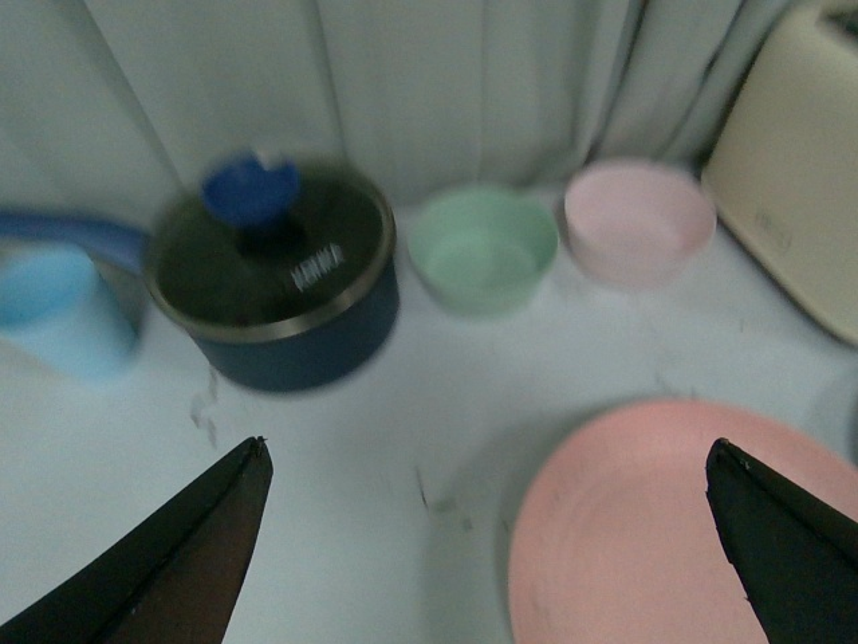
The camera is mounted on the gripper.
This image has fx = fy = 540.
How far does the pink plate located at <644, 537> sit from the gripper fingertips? ~10.4 inches.
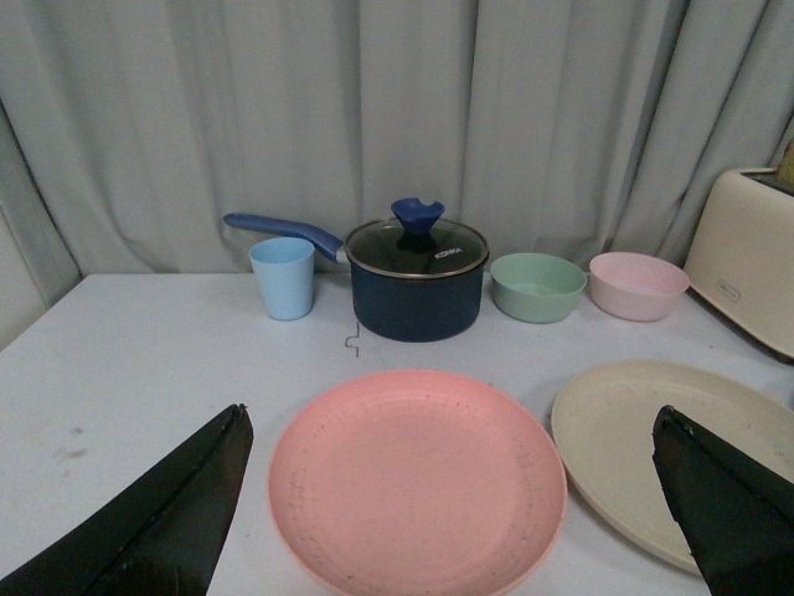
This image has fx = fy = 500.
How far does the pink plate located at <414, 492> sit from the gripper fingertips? ~12.6 inches.
